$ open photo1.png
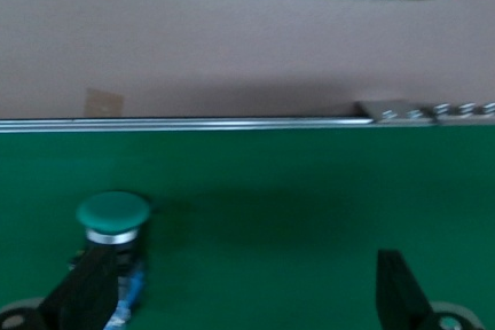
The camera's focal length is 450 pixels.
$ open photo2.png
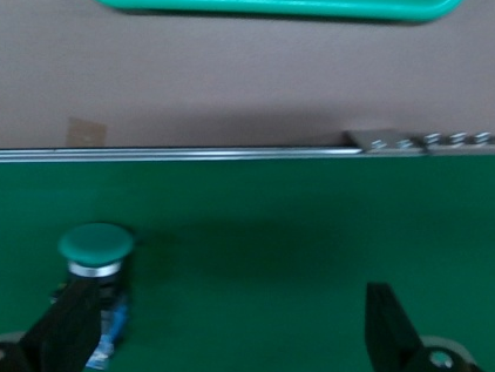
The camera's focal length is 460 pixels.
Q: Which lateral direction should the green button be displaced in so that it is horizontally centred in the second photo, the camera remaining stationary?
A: Right.
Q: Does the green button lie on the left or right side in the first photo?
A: Left.
